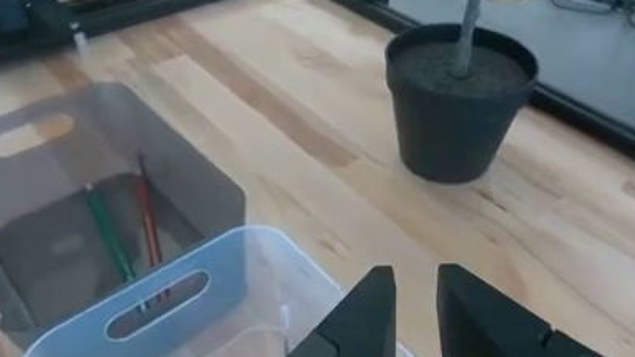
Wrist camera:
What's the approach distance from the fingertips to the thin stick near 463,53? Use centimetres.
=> 32.0
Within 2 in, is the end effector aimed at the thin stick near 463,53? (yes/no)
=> no
